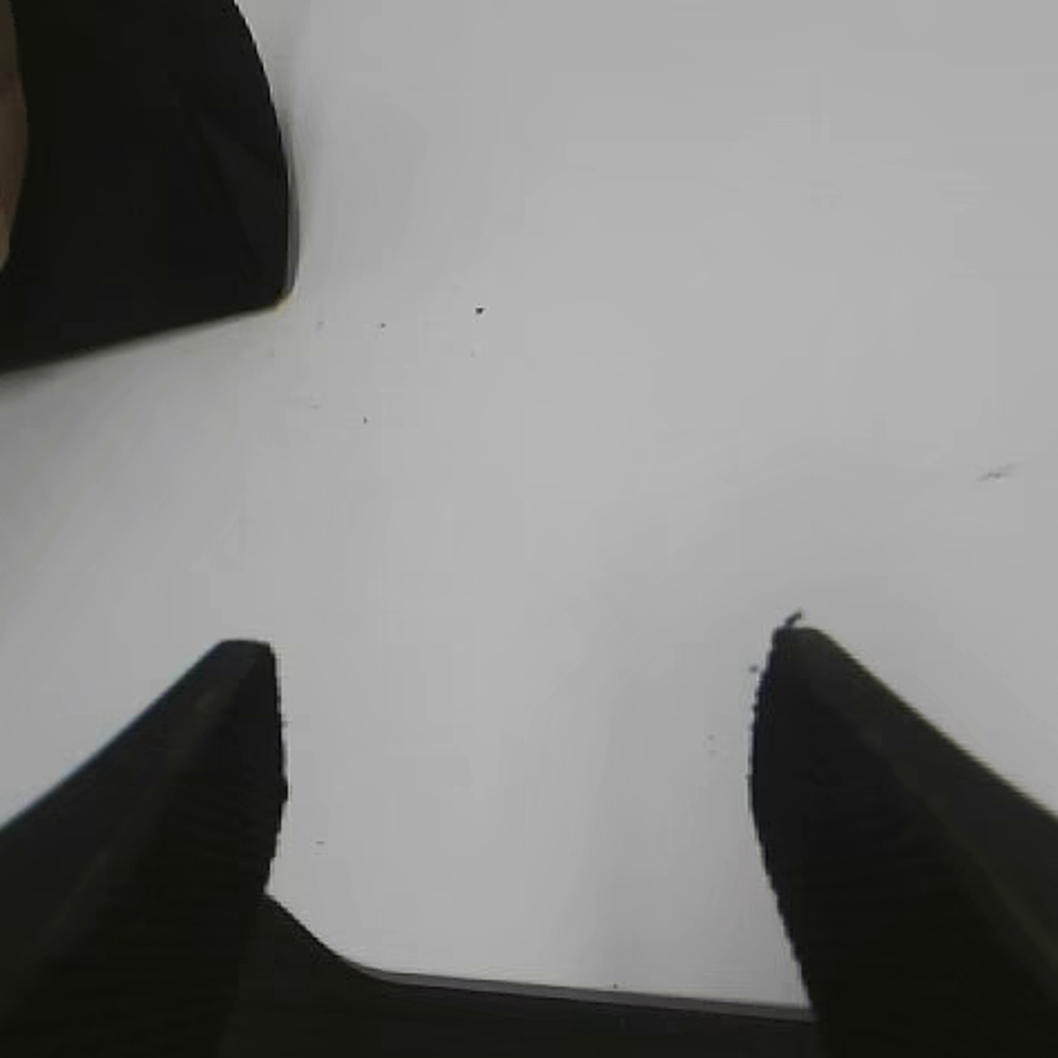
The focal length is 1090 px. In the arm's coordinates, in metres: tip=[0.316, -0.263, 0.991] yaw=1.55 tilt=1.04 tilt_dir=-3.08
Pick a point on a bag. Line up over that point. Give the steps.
Bag: pixel (103, 202)
Going straight down, the gripper lands at: (627, 1045)
Error right in the image ≈ -0.186 m
Error up in the image ≈ 0.310 m
Image right, in the arm's axes = (cos(yaw), sin(yaw)) = (cos(1.55), sin(1.55)) = (0.021, 1.000)
Image up, in the arm's axes = (-sin(yaw), cos(yaw)) = (-1.000, 0.021)
Move = error right · image right + error up · image up = -0.186 · (0.021, 1.000) + 0.310 · (-1.000, 0.021) = (-0.314, -0.179) m
Target = tip + move = (0.316, -0.263) + (-0.314, -0.179) = (0.002, -0.442) m
Distance to move = √((-0.314)² + (-0.179)²) = 0.361 m
Lined up to begin with (within 0.02 m)? 0.361 ≥ 0.02, so no
